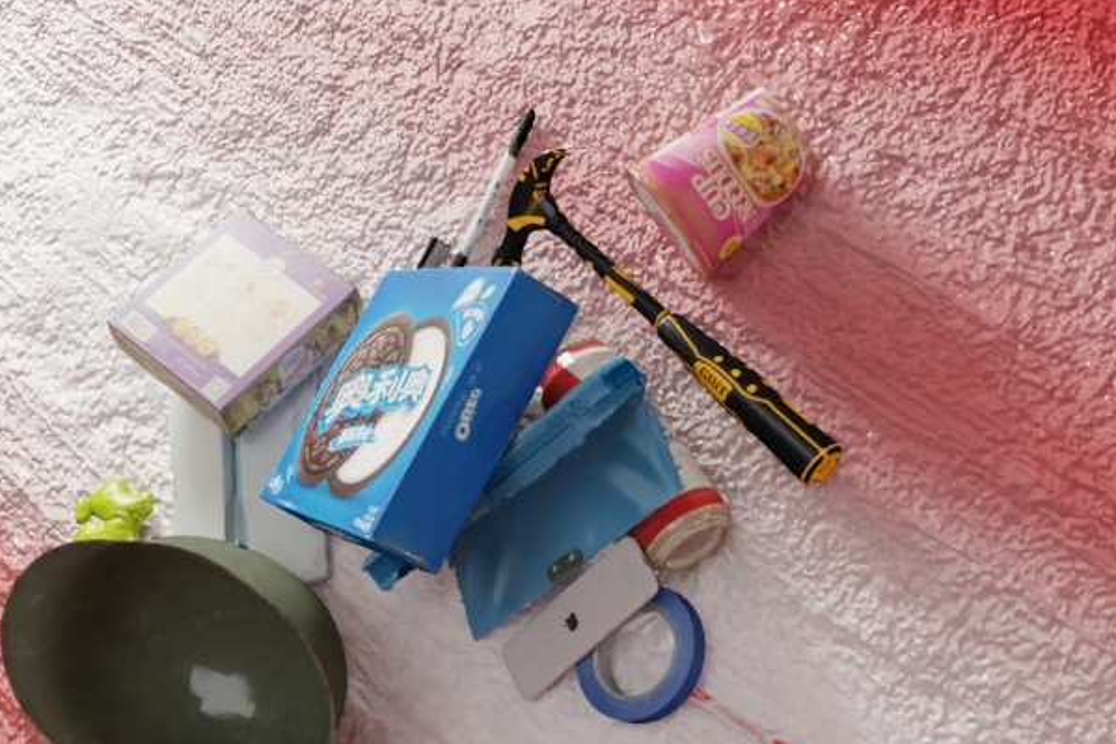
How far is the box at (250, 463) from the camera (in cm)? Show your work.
Endpoints: (309, 379), (309, 584)
Actual span: about 15.8 cm
Span in the image = 584 - 379 = 205 px
Focal length: about 1710 px
Depth = focal length * actual span / span in the image = 1710 * 15.8 / 205 = 131.8 cm
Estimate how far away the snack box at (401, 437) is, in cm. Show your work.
Endpoints: (510, 266), (361, 546)
Actual span: about 21.4 cm
Span in the image = sqrt((510 - 361)^2 + (546 - 266)^2) = 317 px
Depth = focal length * actual span / span in the image = 1710 * 21.4 / 317 = 115.4 cm
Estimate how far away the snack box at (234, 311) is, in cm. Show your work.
Endpoints: (170, 389), (307, 253)
Actual span: about 14.9 cm
Span in the image = sqrt((307 - 170)^2 + (389 - 253)^2) = 193 px
Depth = focal length * actual span / span in the image = 1710 * 14.9 / 193 = 132.0 cm
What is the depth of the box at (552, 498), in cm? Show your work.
Endpoints: (454, 576), (658, 416)
Actual span: about 17.3 cm
Span in the image = sqrt((658 - 454)^2 + (576 - 416)^2) = 259 px
Depth = focal length * actual span / span in the image = 1710 * 17.3 / 259 = 114.2 cm
